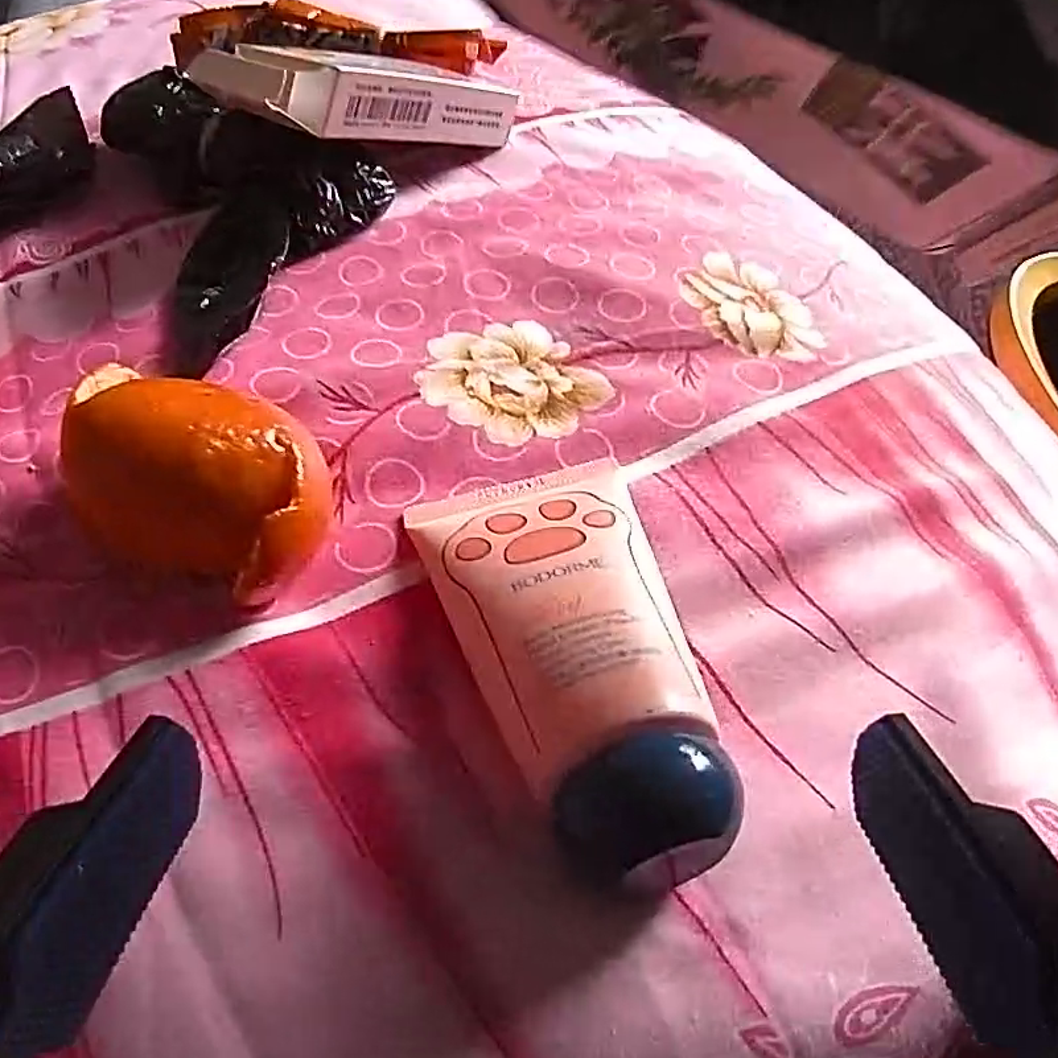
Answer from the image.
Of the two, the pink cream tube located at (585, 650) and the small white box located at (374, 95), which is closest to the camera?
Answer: The pink cream tube
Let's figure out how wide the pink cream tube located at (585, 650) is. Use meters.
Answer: 0.037 meters
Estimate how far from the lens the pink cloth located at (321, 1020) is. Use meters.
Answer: 0.112 meters
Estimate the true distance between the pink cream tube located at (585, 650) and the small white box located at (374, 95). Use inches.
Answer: 7.8 inches
